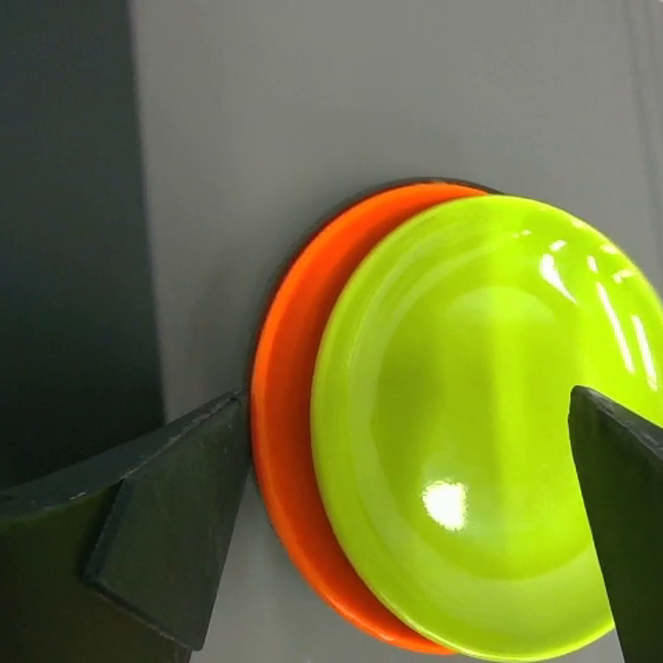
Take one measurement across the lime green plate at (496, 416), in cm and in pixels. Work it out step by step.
Actual span ≈ 14.4 cm
Edge pixels: (407, 623), (580, 221)
Span in pixels = √((580 − 407)² + (623 − 221)²) = 438 px
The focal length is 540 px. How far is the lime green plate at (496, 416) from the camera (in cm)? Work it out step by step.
Distance from the camera = focal length × actual span ÷ span in pixels = 540 × 14.4 ÷ 438 = 17.8 cm
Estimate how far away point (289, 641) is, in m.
0.167
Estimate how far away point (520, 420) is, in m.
0.189
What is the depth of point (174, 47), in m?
0.179
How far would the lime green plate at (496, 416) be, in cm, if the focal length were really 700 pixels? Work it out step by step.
Distance from the camera = focal length × actual span ÷ span in pixels = 700 × 14.4 ÷ 438 = 23.0 cm
